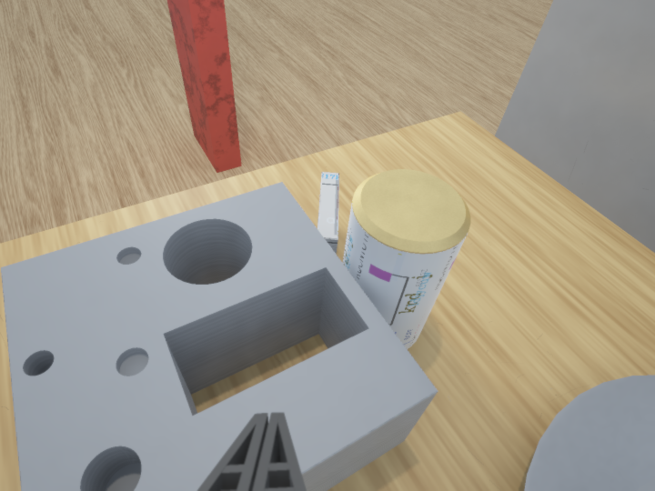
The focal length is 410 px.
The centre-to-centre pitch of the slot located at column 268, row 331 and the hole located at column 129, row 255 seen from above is 98 mm.
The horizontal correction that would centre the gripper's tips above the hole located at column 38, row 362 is 128 mm.
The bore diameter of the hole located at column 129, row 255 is 14 mm.
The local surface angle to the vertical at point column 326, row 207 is 90°.
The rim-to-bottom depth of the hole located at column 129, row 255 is 6 mm.
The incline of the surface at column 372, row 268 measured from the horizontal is 90°.
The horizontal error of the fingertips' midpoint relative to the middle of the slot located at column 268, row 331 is 73 mm.
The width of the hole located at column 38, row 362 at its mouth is 13 mm.
